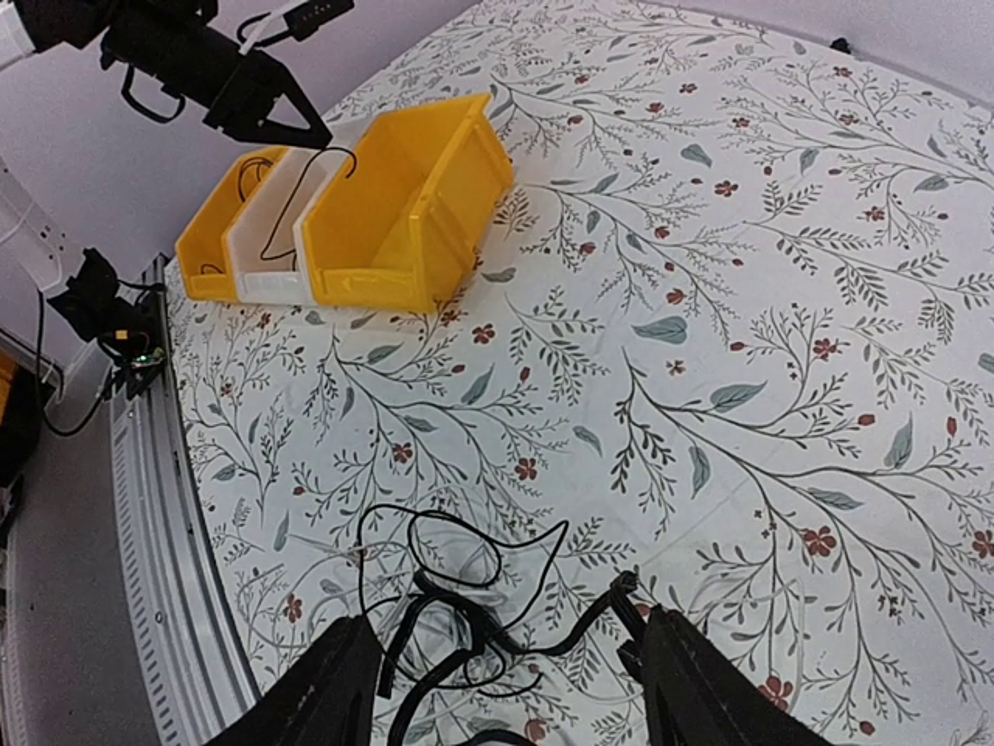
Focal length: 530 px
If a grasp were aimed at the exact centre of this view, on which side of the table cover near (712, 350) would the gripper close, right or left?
left
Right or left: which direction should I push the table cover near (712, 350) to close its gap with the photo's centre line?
left
